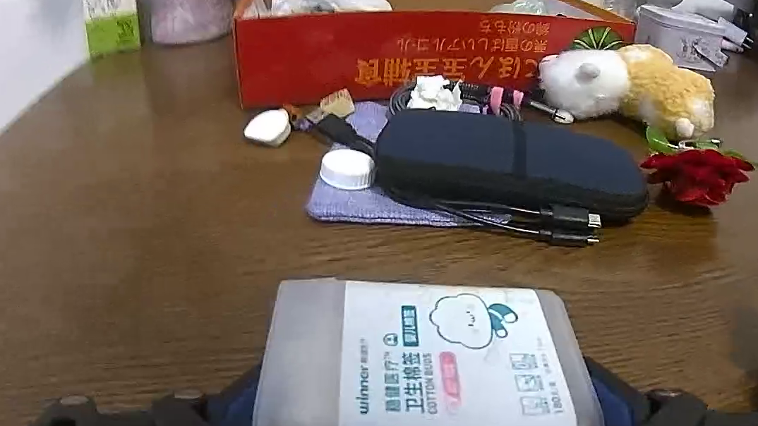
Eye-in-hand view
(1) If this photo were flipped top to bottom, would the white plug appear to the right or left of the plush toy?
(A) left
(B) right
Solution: A
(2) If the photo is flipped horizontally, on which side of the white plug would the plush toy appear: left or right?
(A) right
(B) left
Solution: B
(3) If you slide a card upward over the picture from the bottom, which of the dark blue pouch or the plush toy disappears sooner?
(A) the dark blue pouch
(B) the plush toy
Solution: A
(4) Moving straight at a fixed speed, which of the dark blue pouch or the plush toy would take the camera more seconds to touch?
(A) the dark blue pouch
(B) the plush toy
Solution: B
